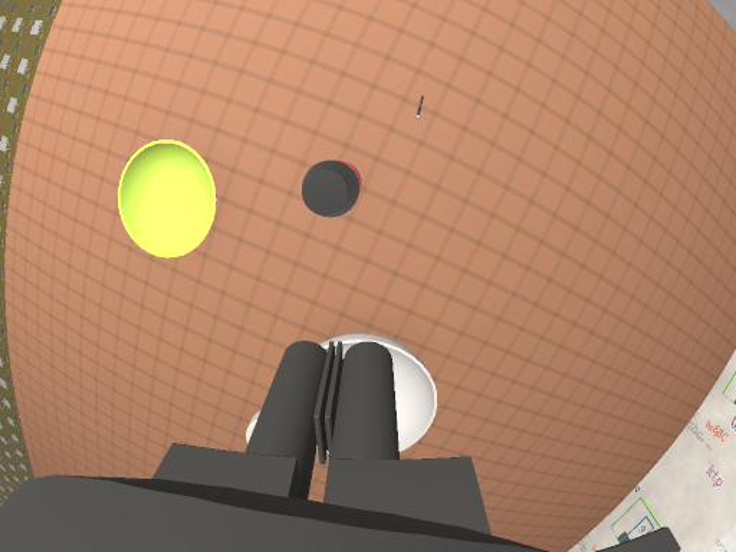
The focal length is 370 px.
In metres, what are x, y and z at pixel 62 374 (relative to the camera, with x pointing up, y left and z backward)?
(-0.149, 0.462, -0.416)

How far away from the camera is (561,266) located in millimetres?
362

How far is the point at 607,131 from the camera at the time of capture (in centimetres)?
31.7

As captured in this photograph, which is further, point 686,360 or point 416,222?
point 686,360

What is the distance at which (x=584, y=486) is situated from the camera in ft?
1.553

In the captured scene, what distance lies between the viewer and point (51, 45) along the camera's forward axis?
278 mm

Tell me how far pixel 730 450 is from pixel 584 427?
0.288 metres

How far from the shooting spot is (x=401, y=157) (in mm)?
331

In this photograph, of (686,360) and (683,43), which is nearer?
(683,43)

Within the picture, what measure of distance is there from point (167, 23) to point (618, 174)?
506 mm

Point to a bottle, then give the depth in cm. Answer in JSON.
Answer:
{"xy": [331, 187], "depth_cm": 23.4}

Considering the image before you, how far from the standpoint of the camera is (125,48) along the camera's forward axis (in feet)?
0.951

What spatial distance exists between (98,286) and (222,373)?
0.190 m

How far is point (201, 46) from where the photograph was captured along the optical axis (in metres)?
0.295

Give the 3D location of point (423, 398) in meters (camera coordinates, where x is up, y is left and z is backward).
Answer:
(-0.128, -0.058, -0.372)

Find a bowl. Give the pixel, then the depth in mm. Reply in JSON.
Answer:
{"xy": [167, 199], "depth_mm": 338}

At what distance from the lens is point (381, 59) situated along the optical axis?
30.3 centimetres

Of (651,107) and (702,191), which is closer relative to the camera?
(651,107)

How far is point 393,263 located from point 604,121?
0.275 meters
